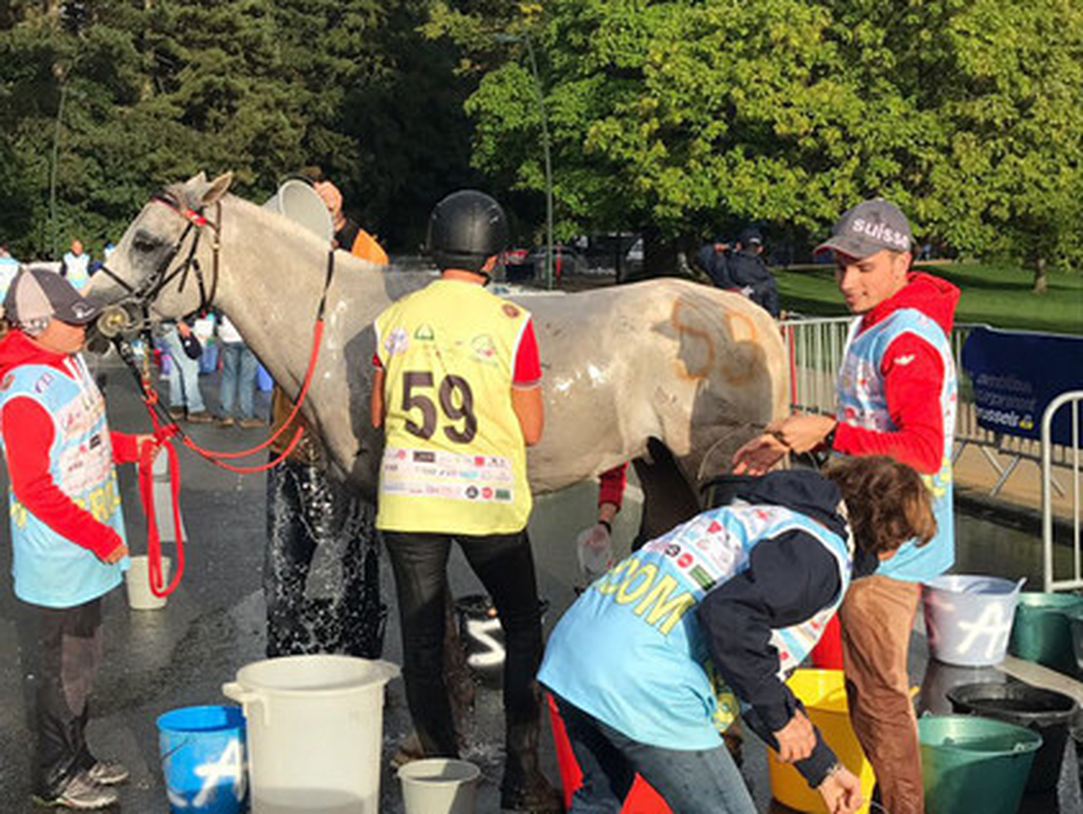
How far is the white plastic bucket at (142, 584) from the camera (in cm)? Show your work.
Edges: (144, 554), (144, 611)
Physical size: about 33.9 cm
Size in the image = 611 - 554 = 57 px
Focal length: about 1540 px
Distance from the camera = focal length * physical size / size in the image = 1540 * 33.9 / 57 = 915.9 cm
